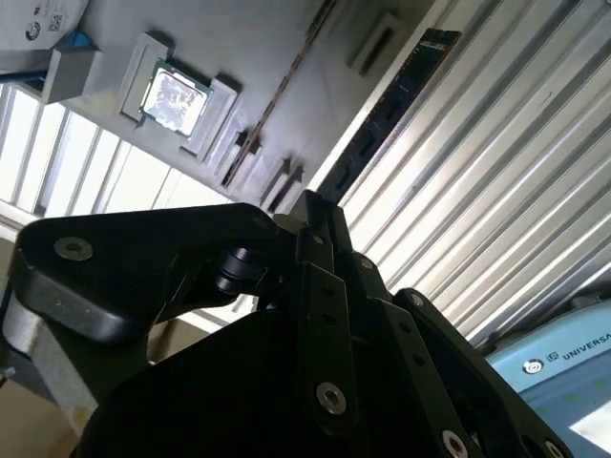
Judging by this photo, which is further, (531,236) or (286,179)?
(531,236)

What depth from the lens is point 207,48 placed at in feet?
0.764

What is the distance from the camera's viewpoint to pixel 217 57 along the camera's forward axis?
0.236 metres

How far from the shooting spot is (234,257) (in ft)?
0.339

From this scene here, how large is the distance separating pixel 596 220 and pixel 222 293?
314 mm

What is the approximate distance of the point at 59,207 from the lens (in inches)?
11.70

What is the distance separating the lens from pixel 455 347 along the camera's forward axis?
0.097m

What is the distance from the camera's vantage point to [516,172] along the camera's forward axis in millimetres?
275

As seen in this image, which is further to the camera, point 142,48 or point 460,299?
point 460,299

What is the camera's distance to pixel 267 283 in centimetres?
11.0

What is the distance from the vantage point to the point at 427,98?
25.2 centimetres

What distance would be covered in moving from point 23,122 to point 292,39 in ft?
0.658

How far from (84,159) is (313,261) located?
0.248 meters

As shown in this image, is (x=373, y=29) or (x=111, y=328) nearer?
(x=111, y=328)

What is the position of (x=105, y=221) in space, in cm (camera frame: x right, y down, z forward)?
(-4.4, -0.1, 8.2)

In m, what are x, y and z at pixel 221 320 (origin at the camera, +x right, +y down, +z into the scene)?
(-0.078, 0.085, 0.350)

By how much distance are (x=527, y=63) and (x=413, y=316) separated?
0.717 ft
